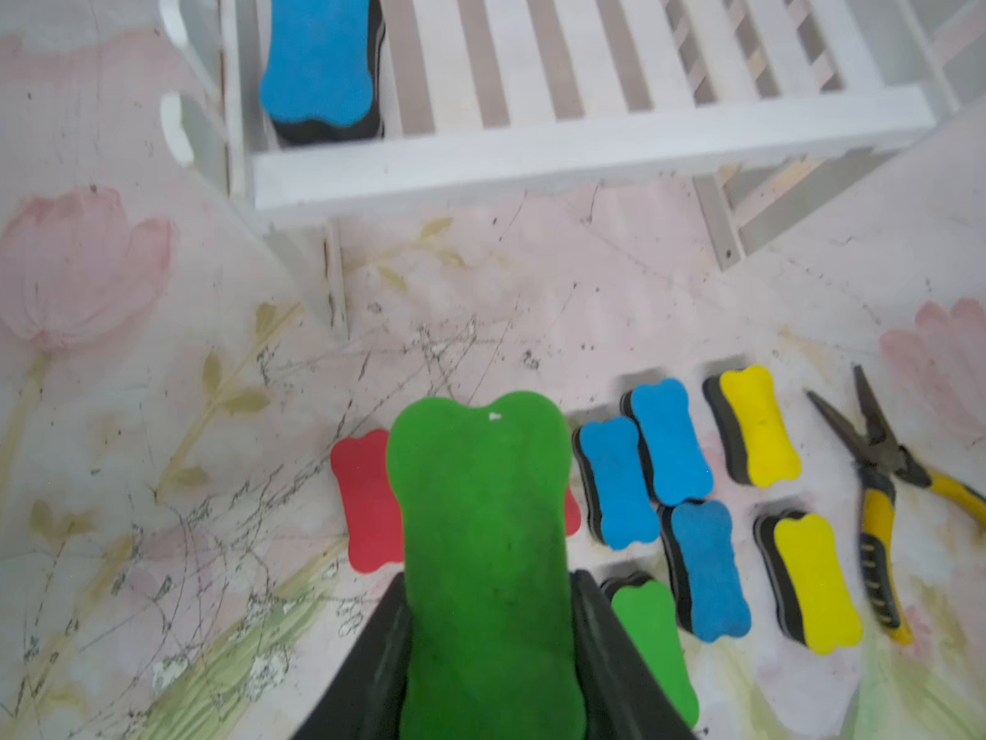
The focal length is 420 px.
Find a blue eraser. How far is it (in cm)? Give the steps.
Location: (624, 520)
Opposite edges: (585, 491), (643, 477)
Size in the image = √((643 − 585)² + (491 − 477)²) = 60 px
Physical size ≈ 3.6 cm
Distance = focal length × physical size ÷ size in the image = 420 × 3.6 ÷ 60 = 25.2 cm
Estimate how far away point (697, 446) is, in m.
0.260
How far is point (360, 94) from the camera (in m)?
0.141
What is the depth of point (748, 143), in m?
0.159
